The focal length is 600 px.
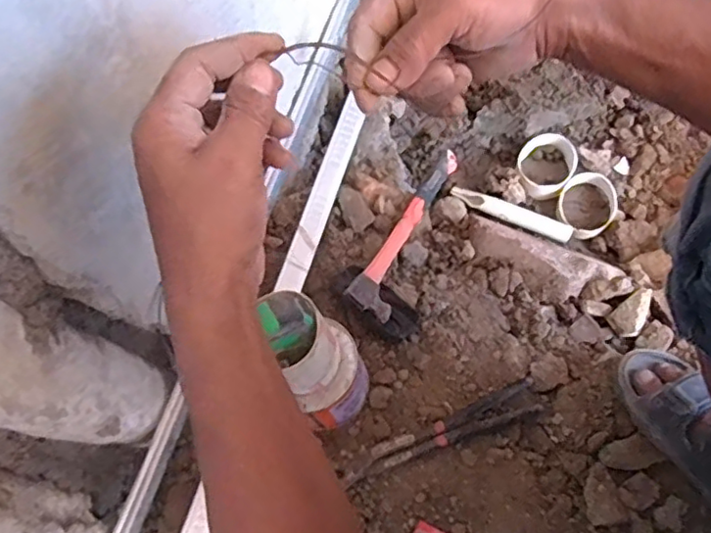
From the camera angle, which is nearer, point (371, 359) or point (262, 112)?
point (262, 112)

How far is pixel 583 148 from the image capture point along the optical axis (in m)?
0.880

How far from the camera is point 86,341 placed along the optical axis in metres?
0.505

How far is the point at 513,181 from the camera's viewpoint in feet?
2.746

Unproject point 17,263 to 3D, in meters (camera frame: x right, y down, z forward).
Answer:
(-0.207, -0.001, 0.408)

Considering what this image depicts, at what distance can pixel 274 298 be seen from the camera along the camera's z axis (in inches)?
21.09

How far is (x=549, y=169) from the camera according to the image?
89.5 cm

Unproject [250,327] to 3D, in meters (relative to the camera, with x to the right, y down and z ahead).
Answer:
(-0.049, 0.031, 0.303)

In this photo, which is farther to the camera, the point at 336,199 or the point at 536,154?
the point at 536,154

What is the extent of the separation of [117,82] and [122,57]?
1.7 cm

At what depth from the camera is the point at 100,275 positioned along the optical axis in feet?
1.526

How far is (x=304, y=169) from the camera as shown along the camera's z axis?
2.678 ft

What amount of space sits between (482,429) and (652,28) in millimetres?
454

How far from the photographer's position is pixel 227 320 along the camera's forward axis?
0.292 metres

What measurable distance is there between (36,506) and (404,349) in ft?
1.204

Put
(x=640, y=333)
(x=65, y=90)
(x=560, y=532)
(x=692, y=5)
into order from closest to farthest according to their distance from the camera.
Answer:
1. (x=692, y=5)
2. (x=65, y=90)
3. (x=560, y=532)
4. (x=640, y=333)

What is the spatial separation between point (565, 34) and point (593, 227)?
59.1 centimetres

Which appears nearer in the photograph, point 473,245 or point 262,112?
point 262,112

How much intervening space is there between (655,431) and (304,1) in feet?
1.971

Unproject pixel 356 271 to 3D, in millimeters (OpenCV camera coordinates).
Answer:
(7, 8, 699)

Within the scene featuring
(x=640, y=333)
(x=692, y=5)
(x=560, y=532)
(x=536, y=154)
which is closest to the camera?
(x=692, y=5)

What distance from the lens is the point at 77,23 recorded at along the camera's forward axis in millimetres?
387

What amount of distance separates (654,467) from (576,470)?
0.085 m
